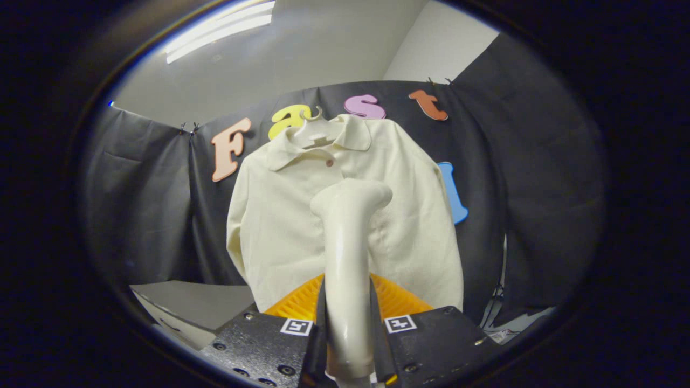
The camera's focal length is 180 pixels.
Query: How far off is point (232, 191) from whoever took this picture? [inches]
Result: 26.5 inches
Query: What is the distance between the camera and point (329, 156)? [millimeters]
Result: 328 millimeters
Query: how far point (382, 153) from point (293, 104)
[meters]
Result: 0.747 meters
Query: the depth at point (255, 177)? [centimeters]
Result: 33.6 centimeters
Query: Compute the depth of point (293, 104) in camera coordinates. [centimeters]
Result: 78.6 centimeters
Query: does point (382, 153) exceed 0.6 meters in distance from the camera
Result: no
